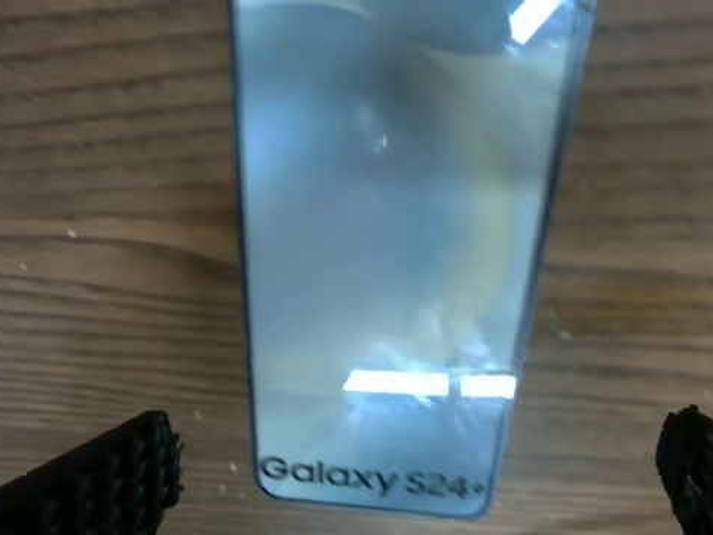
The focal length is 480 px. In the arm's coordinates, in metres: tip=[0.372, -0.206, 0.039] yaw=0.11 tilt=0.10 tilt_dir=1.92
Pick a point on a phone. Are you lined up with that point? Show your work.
Phone: at (394, 254)
Spot straight below the gripper: (408, 348)
Offset right in the image: about -0.004 m
Offset up in the image: about 0.027 m
Image right, in the arm's axes = (cos(yaw), sin(yaw)) = (cos(0.11), sin(0.11)) = (0.994, 0.110)
Image up, in the arm's axes = (-sin(yaw), cos(yaw)) = (-0.110, 0.994)
Move = offset right * image right + offset up * image up = -0.004 * (0.994, 0.110) + 0.027 * (-0.110, 0.994) = (-0.007, 0.026) m
Target = tip + move = (0.372, -0.206) + (-0.007, 0.026) = (0.365, -0.180) m
Length of the move = sqrt((-0.007)^2 + 0.026^2) = 0.027 m
Lined up (within 0.02 m)? 0.027 >= 0.02, so no
